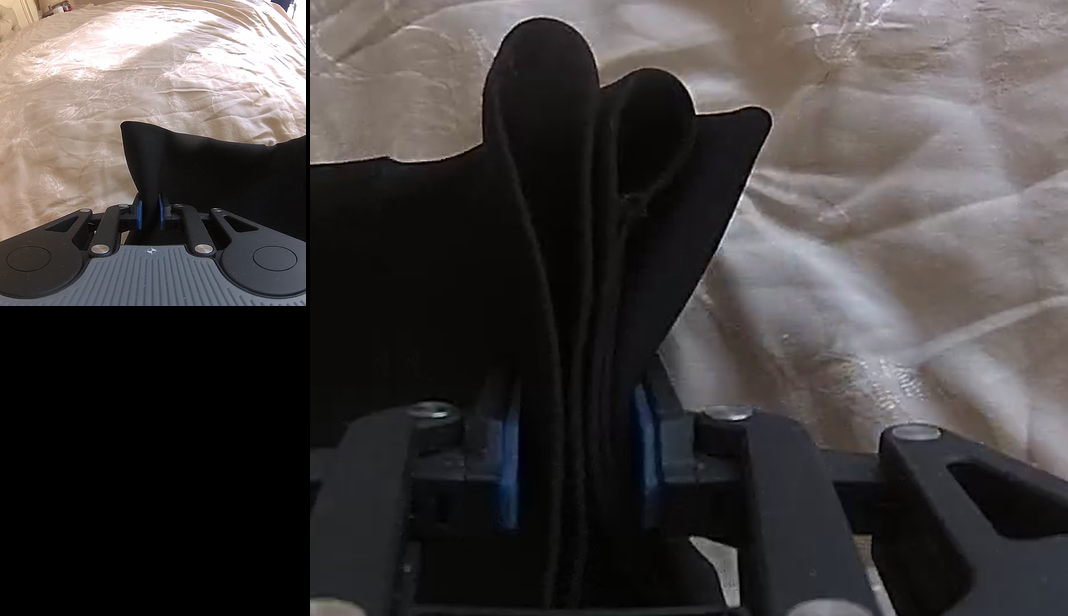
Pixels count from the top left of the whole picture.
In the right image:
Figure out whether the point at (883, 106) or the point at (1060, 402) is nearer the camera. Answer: the point at (1060, 402)
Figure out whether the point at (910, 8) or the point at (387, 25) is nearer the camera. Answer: the point at (910, 8)
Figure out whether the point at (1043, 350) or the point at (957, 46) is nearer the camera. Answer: the point at (1043, 350)
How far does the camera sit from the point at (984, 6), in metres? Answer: 0.236 metres
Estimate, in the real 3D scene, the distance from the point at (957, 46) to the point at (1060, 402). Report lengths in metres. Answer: 0.108 metres
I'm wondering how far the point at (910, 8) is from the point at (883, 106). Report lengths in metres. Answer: 0.035 metres
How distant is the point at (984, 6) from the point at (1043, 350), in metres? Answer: 0.107 metres
